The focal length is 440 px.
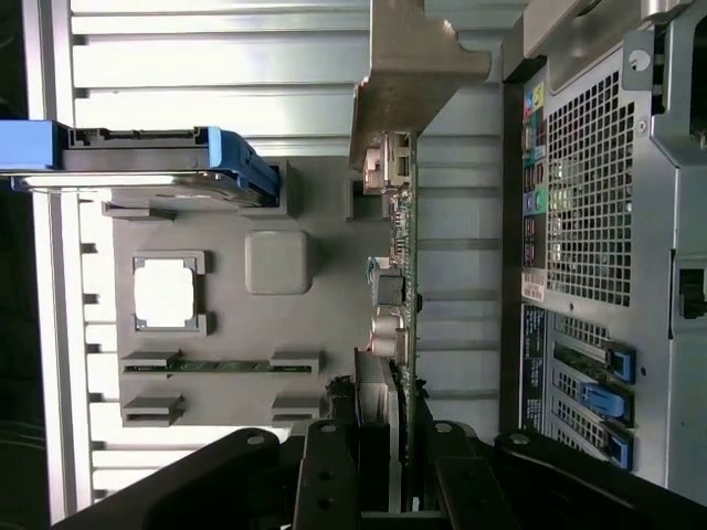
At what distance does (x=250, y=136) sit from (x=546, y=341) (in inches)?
10.75

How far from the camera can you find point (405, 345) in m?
0.135

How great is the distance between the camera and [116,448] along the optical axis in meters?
0.352

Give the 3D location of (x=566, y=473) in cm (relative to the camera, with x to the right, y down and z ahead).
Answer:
(4.4, 4.2, 8.9)

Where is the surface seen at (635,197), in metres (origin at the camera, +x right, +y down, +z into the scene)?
(0.125, -0.032, 0.190)

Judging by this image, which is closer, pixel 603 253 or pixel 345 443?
pixel 345 443

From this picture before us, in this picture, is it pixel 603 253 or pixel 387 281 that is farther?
pixel 603 253

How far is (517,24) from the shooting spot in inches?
11.30

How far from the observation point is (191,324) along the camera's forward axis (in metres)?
0.323

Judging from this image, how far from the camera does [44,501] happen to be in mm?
1273

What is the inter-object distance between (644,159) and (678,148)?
0.012m

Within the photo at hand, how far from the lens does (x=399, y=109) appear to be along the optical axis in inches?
4.40

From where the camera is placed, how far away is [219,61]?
0.331 m

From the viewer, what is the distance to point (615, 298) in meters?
0.207

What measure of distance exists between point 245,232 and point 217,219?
0.024m

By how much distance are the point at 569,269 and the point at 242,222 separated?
228 mm

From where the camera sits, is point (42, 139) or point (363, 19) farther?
point (363, 19)
